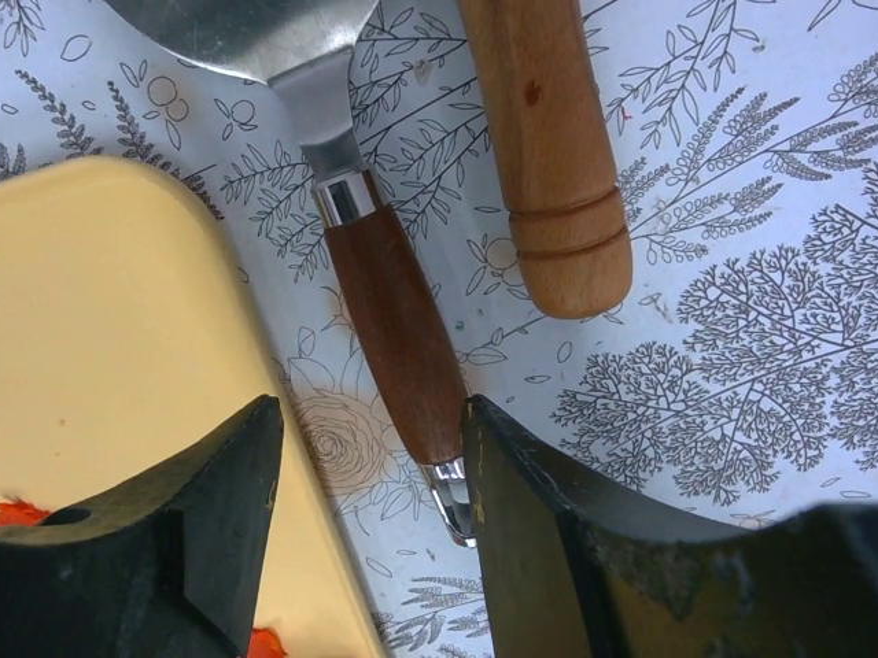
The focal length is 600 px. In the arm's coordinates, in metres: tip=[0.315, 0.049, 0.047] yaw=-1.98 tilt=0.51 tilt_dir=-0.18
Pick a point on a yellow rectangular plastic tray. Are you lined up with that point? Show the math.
Yellow rectangular plastic tray: pixel (26, 342)
Where the gripper would land: (382, 365)
Error right in the picture ≈ -0.126 m
Error up in the picture ≈ -0.004 m
Picture right, in the arm's axes = (cos(yaw), sin(yaw)) = (cos(-1.98), sin(-1.98)) = (-0.398, -0.917)
Picture up, in the arm's axes = (-sin(yaw), cos(yaw)) = (0.917, -0.398)
Move = error right · picture right + error up · picture up = -0.126 · (-0.398, -0.917) + (-0.004) · (0.917, -0.398) = (0.046, 0.117) m
Target = tip + move = (0.315, 0.049) + (0.046, 0.117) = (0.361, 0.166) m
Length of the move = √(0.046² + 0.117²) = 0.126 m
Lined up (within 0.02 m)? 0.126 ≥ 0.02, so no
